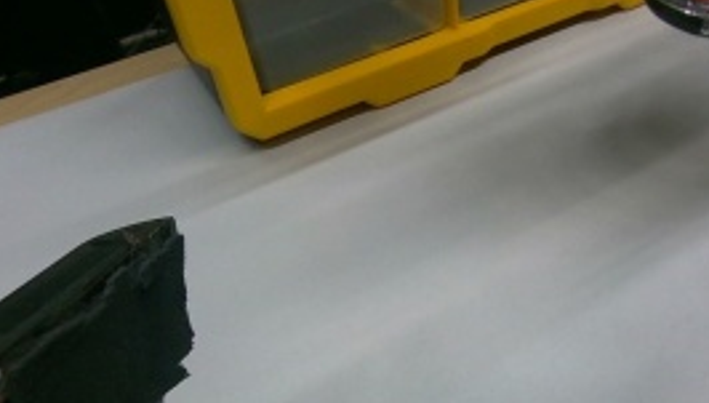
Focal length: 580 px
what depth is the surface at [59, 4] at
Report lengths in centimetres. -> 168.5 centimetres
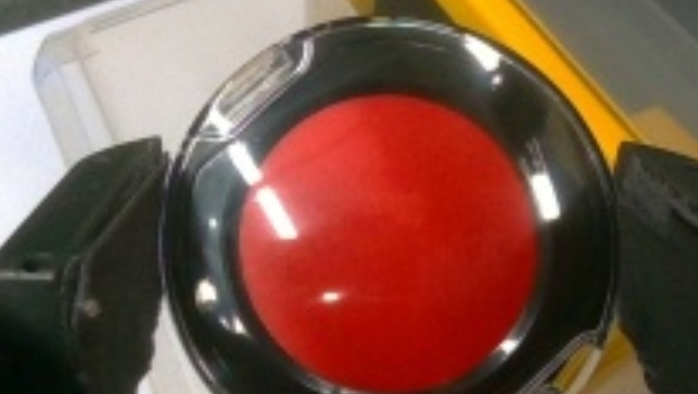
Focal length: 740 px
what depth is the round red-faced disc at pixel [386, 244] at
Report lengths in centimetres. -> 8.5 centimetres
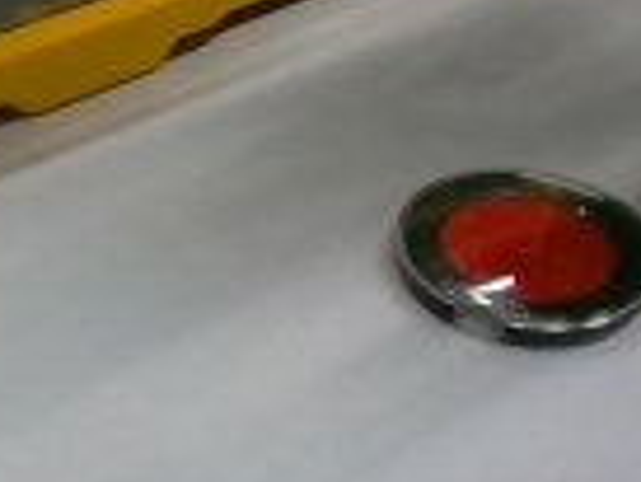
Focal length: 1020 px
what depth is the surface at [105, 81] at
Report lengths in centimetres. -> 33.0 centimetres
